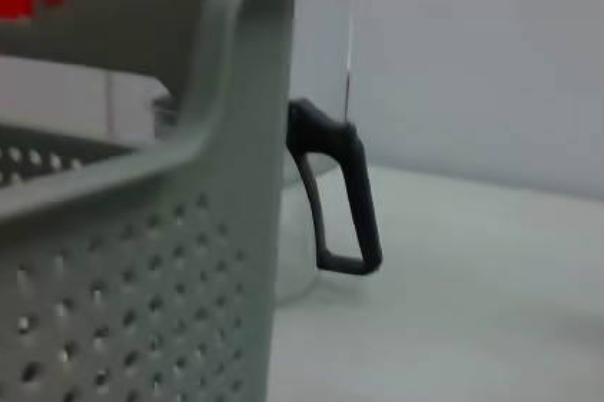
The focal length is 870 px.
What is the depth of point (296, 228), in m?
0.522
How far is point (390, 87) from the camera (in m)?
0.871
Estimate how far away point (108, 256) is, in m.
0.184
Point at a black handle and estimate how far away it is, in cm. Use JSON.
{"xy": [314, 133], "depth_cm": 49.3}
